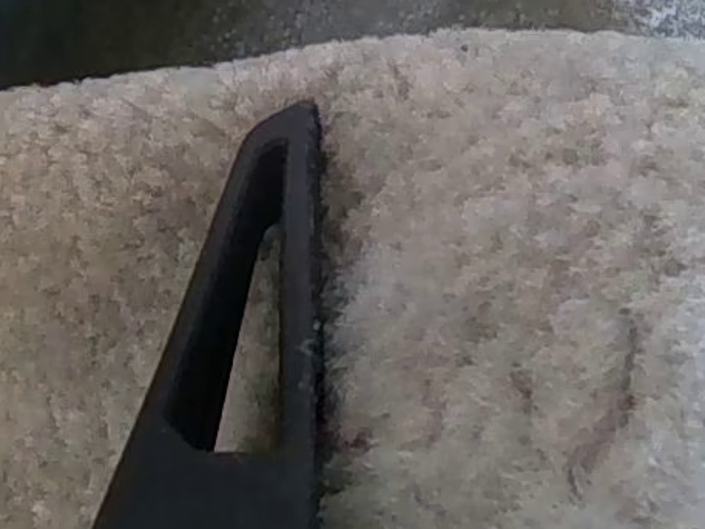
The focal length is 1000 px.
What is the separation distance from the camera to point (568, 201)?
4.37 inches

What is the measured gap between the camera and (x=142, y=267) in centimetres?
13.7

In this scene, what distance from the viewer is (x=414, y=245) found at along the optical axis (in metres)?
0.115

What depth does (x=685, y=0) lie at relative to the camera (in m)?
0.282

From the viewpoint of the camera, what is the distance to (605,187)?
4.36 inches

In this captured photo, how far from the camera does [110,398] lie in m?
0.139
